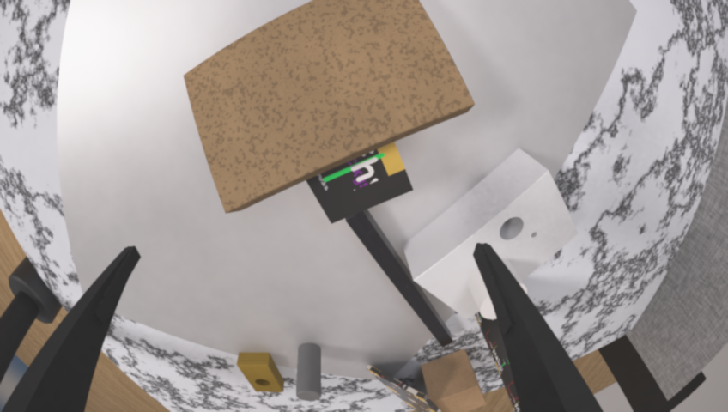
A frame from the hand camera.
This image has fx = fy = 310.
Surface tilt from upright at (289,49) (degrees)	61 degrees
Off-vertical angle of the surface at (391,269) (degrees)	90 degrees
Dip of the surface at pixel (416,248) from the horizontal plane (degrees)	90 degrees
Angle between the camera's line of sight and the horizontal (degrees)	59 degrees
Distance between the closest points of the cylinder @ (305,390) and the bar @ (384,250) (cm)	11.0 cm
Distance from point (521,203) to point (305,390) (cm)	23.8 cm
